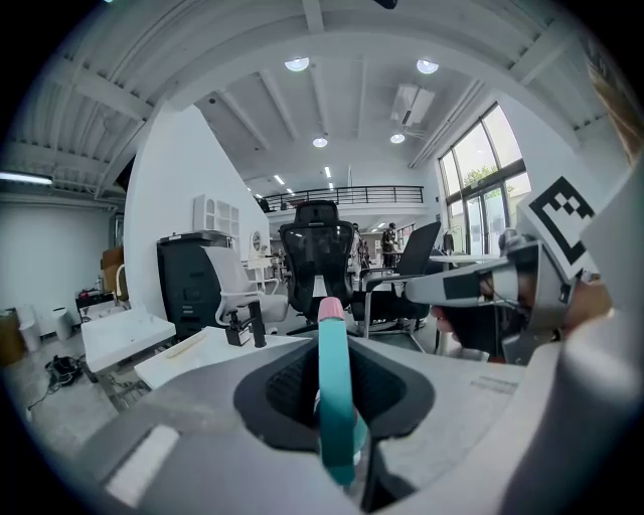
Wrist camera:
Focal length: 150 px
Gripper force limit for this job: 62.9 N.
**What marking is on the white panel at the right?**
A black and white square marker pattern

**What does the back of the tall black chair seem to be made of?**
It seems to be made of mesh.

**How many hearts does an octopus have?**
An octopus has three hearts.

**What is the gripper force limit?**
62.9 N

**Which is nearest the camera out of the surface at 413,284 and the surface at 283,135?**
The surface at 413,284

**The surface at 243,247 closer than the spot near 333,391?**
No

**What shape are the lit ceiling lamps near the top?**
Round, like domes

**distance camera the surface at 211,202**
About 2.19 m

